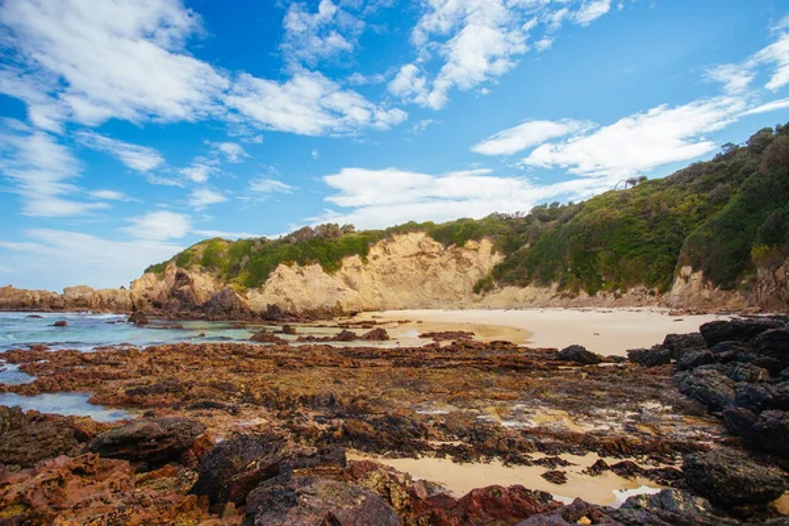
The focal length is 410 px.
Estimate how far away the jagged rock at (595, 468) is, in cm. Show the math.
Edge pixels: (585, 473), (607, 462)
True size ≈ 30.5 cm
Apparent size = √((607 - 585)² + (473 - 462)²) = 25 px
Distance from the camera = focal length · true size / apparent size = 410 · 30.5 / 25 = 500.2 cm
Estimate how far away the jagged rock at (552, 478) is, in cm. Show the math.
Edge pixels: (540, 474), (567, 479)
True size ≈ 32.5 cm
Apparent size = √((567 - 540)² + (479 - 474)²) = 27 px
Distance from the camera = focal length · true size / apparent size = 410 · 32.5 / 27 = 493.5 cm
